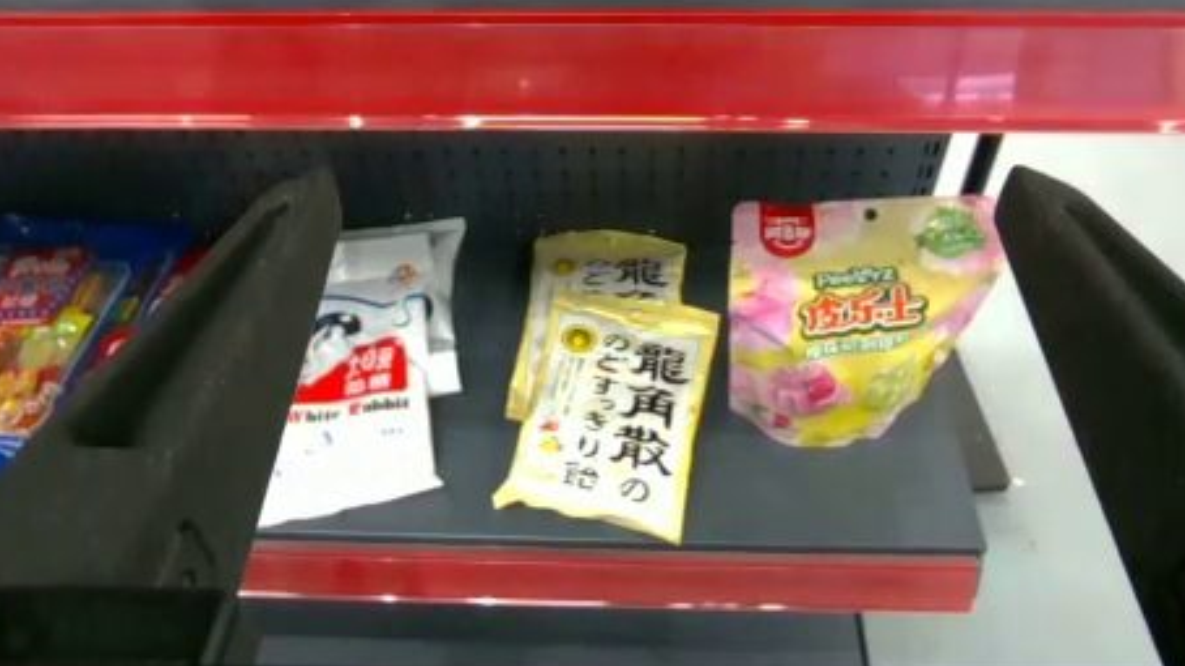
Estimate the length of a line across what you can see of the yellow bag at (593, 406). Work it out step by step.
Actual size: about 12.2 cm
Opposite edges: (538, 396), (696, 427)
Size in pixels = sqrt((696 - 538)^2 + (427 - 396)^2) = 161 px
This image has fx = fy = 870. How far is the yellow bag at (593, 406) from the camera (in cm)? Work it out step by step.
Depth = focal length * actual size / size in pixels = 870 * 12.2 / 161 = 65.9 cm
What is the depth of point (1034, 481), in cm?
126.0
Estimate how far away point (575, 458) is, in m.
0.622
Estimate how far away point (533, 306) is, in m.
0.737
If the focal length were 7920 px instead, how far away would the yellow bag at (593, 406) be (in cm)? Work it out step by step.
Depth = focal length * actual size / size in pixels = 7920 * 12.2 / 161 = 600.1 cm
